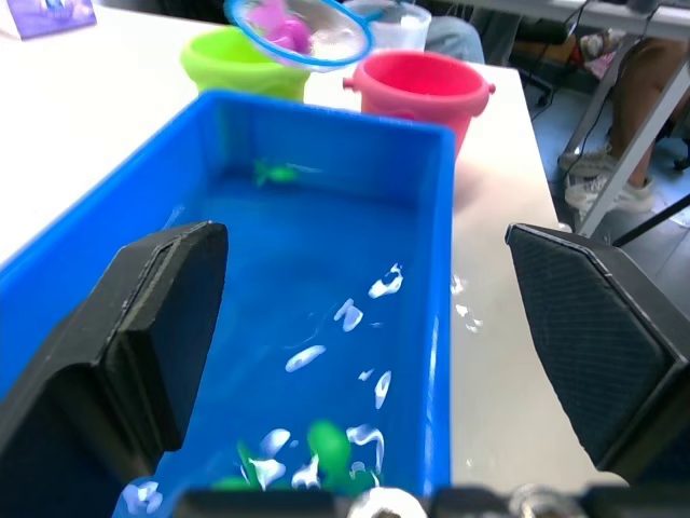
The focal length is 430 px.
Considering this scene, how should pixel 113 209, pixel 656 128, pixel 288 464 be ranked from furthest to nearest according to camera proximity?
pixel 656 128
pixel 113 209
pixel 288 464

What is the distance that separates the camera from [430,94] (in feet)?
1.325

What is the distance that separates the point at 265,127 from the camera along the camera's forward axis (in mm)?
319

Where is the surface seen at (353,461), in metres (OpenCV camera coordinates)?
(0.004, 0.087, 0.185)

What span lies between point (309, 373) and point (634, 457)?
0.545 feet

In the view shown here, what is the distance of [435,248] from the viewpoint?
0.671ft

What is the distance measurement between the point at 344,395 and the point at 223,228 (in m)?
0.136

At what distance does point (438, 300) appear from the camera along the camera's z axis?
0.180 meters

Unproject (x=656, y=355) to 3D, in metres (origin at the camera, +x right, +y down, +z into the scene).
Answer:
(0.042, 0.013, 0.057)

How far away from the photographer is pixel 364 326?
0.787ft

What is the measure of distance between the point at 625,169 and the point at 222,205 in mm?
1321

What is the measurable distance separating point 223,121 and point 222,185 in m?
0.049

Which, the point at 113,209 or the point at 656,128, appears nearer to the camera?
the point at 113,209

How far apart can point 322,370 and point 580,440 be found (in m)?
0.155

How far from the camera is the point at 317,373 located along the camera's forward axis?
0.215m

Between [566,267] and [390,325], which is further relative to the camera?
[390,325]

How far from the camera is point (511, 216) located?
1.200 feet

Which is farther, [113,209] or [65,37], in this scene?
[65,37]

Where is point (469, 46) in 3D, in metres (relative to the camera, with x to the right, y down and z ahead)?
(0.275, -0.468, 0.915)

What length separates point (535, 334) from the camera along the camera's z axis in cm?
8.8

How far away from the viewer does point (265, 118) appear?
314mm

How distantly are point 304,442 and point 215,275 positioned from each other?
128mm

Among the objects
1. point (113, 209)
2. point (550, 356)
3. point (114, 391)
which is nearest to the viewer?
point (114, 391)
